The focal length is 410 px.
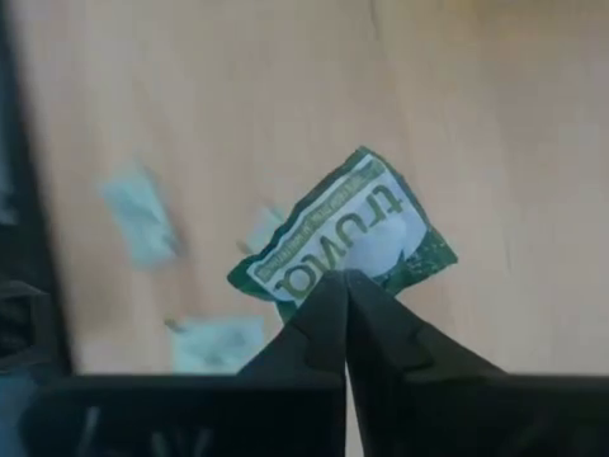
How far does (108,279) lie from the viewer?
0.251 metres

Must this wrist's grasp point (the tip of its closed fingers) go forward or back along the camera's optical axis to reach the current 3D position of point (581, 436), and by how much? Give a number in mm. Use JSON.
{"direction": "back", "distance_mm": 75}

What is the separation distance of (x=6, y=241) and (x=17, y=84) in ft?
0.340

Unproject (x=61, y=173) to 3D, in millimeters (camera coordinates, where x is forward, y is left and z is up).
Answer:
(256, 156, 35)

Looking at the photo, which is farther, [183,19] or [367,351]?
[183,19]

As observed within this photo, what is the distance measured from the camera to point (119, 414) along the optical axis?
1.28 inches

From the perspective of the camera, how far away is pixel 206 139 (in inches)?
9.64

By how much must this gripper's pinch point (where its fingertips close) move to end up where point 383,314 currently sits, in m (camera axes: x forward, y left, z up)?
(-0.031, -0.007, 0.002)

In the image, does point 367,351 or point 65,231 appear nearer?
point 367,351

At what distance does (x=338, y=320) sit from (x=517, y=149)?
19.5cm

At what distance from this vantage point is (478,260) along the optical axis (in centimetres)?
22.6

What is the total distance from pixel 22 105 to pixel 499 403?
0.317 metres

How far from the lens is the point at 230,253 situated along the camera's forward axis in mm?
242

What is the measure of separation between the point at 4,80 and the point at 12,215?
0.294 feet

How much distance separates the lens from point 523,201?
224mm

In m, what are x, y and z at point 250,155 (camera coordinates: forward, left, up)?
(0.241, 0.032, 0.043)

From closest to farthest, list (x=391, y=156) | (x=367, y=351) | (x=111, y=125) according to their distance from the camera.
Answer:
1. (x=367, y=351)
2. (x=391, y=156)
3. (x=111, y=125)

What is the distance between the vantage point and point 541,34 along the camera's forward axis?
0.224 meters

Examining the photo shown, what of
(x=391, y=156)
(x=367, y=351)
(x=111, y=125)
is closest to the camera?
(x=367, y=351)

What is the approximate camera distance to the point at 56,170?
0.842 ft

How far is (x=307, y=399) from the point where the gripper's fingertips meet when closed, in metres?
0.077

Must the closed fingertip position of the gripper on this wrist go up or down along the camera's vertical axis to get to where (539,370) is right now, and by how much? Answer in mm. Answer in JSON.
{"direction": "down", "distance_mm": 58}

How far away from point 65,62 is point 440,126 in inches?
9.34

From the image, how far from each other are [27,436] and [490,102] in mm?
246

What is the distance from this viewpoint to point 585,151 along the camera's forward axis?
0.221m

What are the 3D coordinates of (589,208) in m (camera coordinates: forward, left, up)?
(0.220, -0.152, 0.011)
